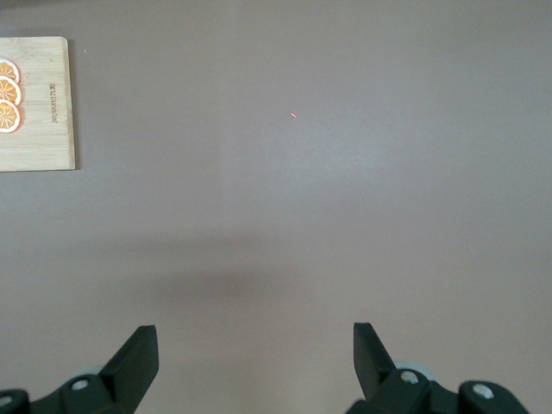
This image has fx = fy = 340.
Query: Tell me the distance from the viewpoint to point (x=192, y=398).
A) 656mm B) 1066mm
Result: A) 656mm
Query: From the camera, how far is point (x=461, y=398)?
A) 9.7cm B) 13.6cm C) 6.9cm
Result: A) 9.7cm
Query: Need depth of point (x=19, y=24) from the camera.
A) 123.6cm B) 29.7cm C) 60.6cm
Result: C) 60.6cm
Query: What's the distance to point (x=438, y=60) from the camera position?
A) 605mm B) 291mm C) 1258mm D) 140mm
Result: A) 605mm
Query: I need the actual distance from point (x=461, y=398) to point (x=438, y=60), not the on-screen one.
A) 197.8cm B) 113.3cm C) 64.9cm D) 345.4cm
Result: C) 64.9cm
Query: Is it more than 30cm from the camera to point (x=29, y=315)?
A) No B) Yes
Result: B) Yes
